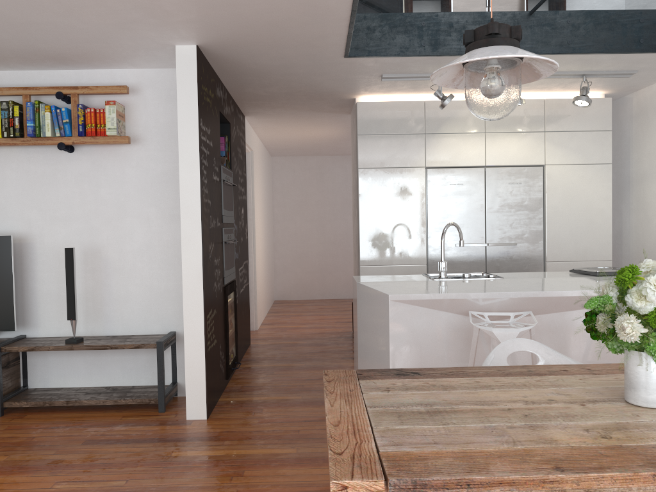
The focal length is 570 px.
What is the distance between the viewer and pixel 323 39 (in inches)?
145

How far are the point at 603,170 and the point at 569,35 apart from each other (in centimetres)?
173

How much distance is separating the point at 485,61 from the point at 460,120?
381cm

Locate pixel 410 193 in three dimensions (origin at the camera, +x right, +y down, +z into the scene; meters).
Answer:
(0.77, -0.49, 5.33)

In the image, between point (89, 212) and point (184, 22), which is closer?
point (184, 22)

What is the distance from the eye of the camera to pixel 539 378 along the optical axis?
2034mm

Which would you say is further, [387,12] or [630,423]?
[387,12]

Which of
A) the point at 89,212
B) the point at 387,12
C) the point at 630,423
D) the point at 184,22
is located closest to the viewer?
the point at 630,423

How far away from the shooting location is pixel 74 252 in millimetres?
4089

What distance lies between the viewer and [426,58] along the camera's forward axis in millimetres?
4168

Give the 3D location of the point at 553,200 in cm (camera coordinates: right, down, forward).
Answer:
(213, -43, 536)

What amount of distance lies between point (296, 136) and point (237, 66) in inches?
136

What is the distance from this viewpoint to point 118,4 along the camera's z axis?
306 centimetres

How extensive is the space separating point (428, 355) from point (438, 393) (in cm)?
164

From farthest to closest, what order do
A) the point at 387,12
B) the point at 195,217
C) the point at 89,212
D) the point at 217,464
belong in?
the point at 89,212 > the point at 387,12 > the point at 195,217 > the point at 217,464

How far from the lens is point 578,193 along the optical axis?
5358 millimetres

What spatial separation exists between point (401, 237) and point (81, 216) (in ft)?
9.08

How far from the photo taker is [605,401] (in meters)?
1.77

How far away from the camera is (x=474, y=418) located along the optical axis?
1641mm

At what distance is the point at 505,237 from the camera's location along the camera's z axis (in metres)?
5.37

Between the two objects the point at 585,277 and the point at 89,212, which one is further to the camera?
the point at 89,212

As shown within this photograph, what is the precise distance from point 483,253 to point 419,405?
151 inches

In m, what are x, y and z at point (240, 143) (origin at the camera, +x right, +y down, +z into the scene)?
(-0.89, -1.04, 5.80)
